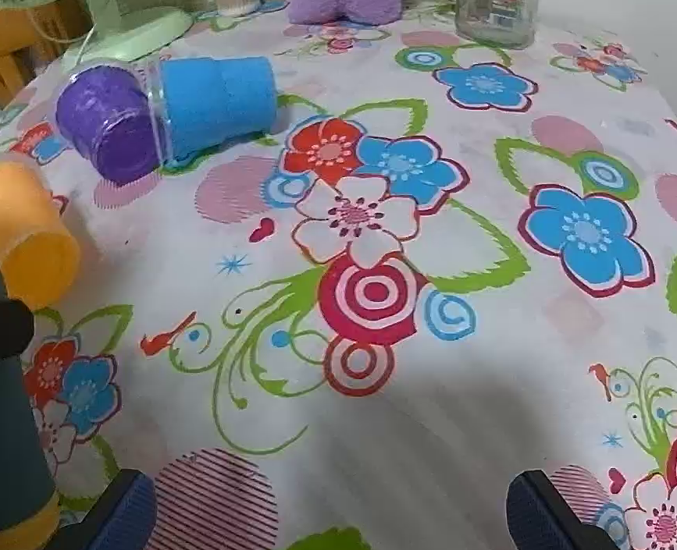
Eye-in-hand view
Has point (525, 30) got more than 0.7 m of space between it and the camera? no
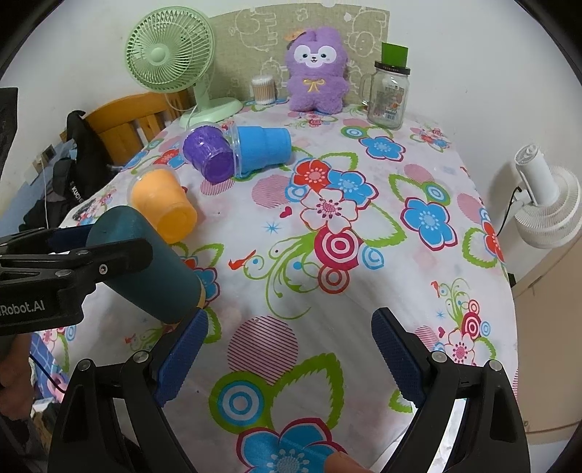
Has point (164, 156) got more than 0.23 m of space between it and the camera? yes
